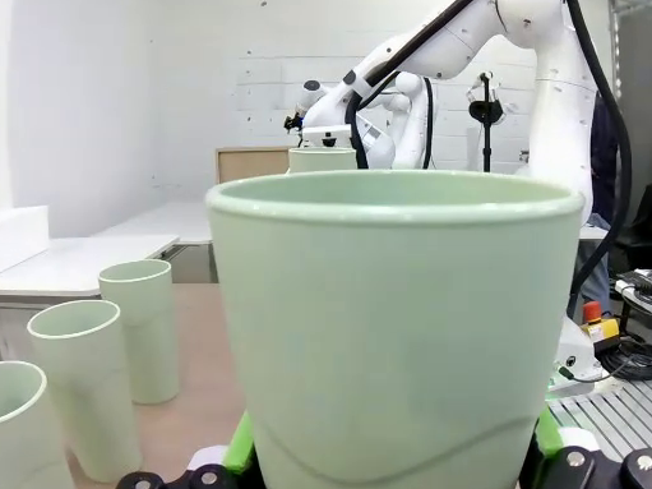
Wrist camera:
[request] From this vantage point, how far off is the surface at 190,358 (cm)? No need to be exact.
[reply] ~63 centimeters.
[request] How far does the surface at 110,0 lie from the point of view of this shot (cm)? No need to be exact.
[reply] ~227 centimeters.
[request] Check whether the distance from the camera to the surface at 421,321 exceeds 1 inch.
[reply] Yep.
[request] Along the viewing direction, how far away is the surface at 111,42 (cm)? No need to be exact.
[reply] ~238 centimeters.
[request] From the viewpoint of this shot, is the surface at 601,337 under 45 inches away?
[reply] Yep.
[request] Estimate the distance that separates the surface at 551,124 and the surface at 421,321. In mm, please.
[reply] ~708 millimeters.
